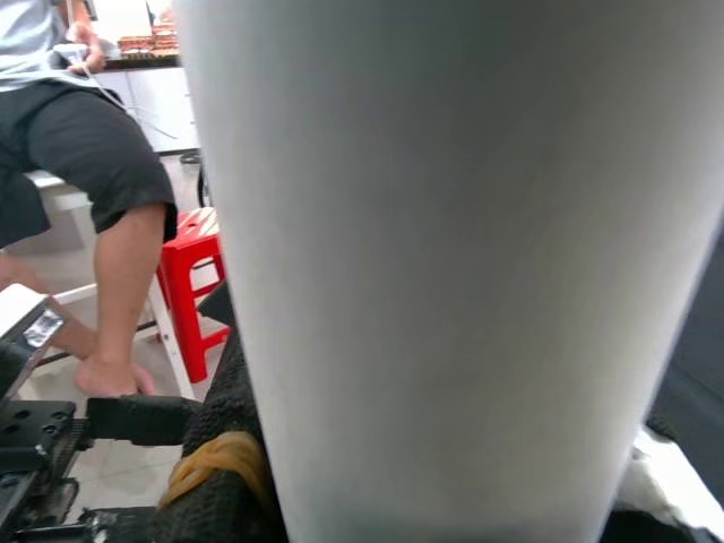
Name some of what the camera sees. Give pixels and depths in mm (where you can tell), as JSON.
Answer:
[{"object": "leg", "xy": [454, 260], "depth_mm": 46}, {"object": "red plastic stool", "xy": [194, 284]}]

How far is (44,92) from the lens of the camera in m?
0.845

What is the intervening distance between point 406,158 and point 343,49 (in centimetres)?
1.1

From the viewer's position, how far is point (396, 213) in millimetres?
45

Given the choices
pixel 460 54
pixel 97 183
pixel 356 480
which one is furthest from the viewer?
pixel 97 183

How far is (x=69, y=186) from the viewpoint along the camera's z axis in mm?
887

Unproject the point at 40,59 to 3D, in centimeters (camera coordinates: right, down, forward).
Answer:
(-61.8, -38.9, 85.5)

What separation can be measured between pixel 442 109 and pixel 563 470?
47 millimetres

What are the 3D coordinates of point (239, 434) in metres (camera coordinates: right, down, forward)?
(-0.018, 0.024, 0.064)

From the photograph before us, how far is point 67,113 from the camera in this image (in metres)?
0.842

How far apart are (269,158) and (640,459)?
63mm

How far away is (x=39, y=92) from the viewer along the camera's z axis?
33.14 inches

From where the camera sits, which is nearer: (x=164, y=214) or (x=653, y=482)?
(x=653, y=482)

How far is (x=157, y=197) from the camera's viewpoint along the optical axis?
0.879 meters

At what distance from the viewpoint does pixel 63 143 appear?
830 millimetres

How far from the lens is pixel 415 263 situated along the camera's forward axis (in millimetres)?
47
